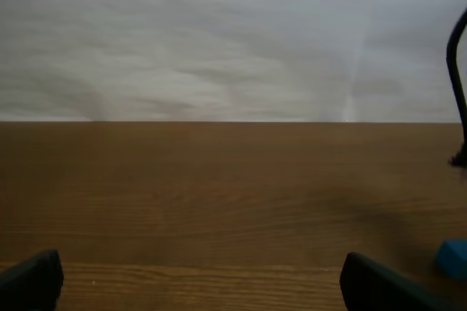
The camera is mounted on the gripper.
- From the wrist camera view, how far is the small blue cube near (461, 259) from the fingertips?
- 316 millimetres
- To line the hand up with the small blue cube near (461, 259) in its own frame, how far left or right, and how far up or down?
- 243 millimetres right; 133 millimetres down
